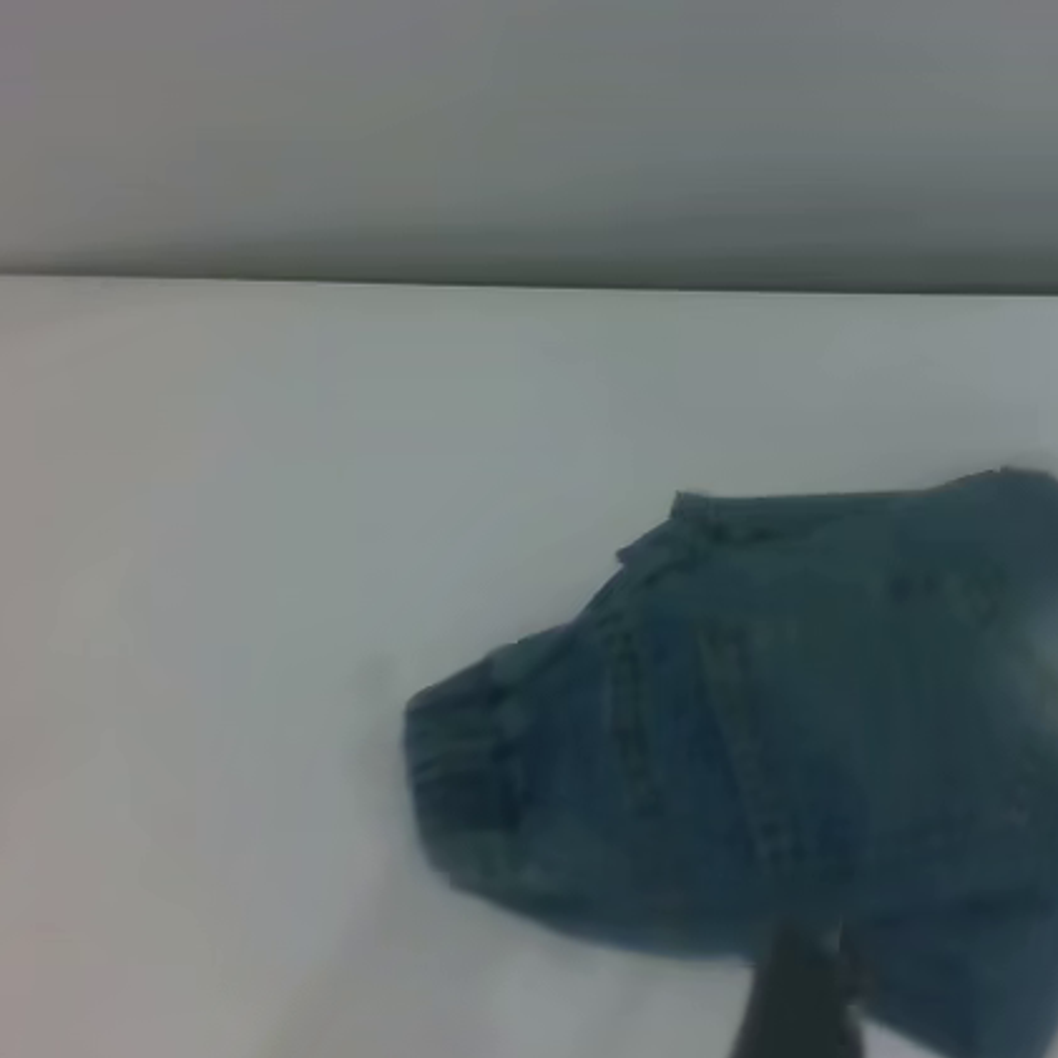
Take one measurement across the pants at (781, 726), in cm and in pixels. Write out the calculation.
Real size ≈ 21.5 cm
Edges: (703, 952), (862, 494)
Size in pixels = √((862 − 703)² + (952 − 494)²) = 485 px
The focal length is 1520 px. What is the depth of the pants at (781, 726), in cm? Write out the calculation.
Depth = focal length × real size / size in pixels = 1520 × 21.5 / 485 = 67.4 cm
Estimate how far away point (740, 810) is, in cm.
61.8
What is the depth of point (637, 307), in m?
0.805
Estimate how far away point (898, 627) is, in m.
0.631
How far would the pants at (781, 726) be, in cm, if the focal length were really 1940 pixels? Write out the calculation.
Depth = focal length × real size / size in pixels = 1940 × 21.5 / 485 = 86.0 cm
